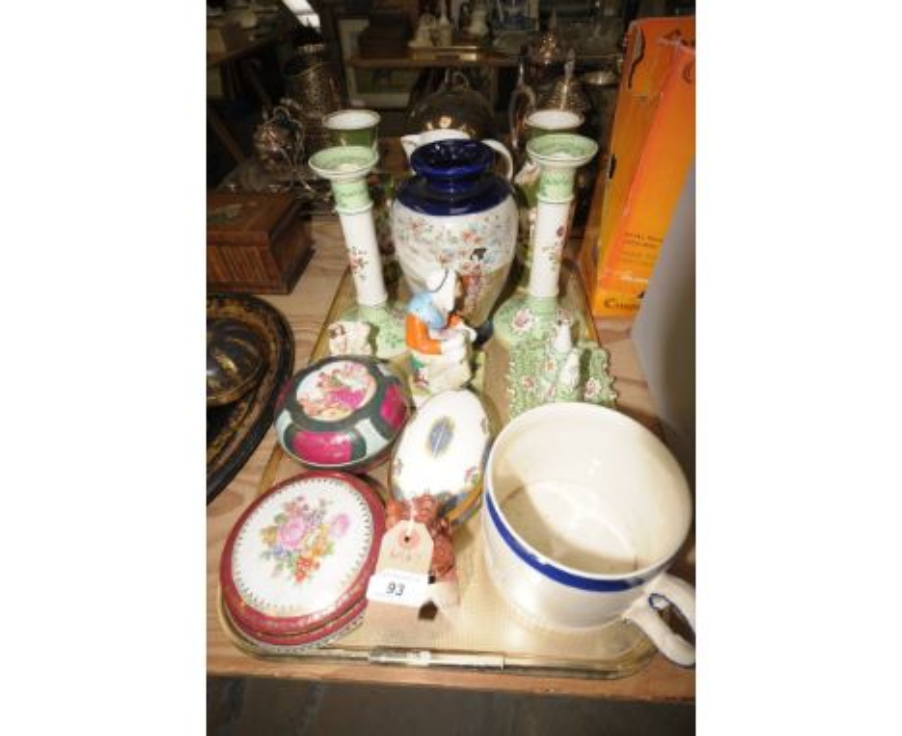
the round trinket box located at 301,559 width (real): 11.6 centimetres
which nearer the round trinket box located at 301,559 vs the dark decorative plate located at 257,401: the round trinket box
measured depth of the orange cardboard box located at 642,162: 56.6 centimetres
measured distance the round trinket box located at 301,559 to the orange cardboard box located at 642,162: 46.6 centimetres
